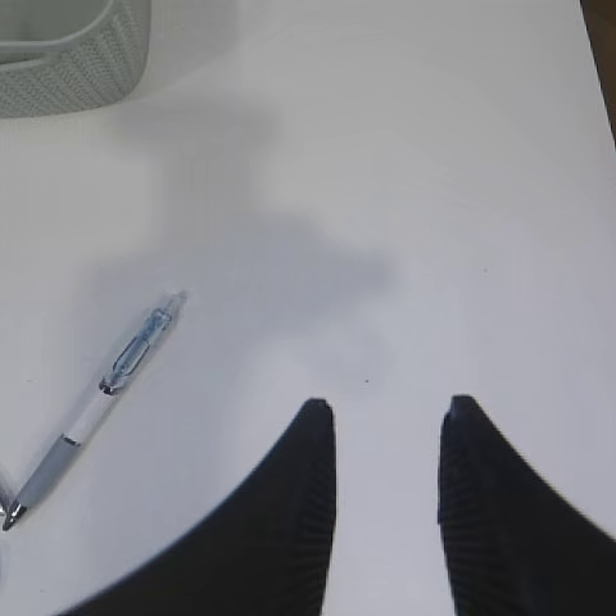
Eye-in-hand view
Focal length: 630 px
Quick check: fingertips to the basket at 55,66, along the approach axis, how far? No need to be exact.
24 cm
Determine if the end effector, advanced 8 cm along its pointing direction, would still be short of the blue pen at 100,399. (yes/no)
yes
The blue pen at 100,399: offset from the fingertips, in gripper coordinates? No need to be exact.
15 cm to the left, then 13 cm down, then 20 cm forward
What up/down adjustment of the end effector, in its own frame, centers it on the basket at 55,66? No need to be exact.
4 cm up
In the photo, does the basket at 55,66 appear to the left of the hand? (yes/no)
yes
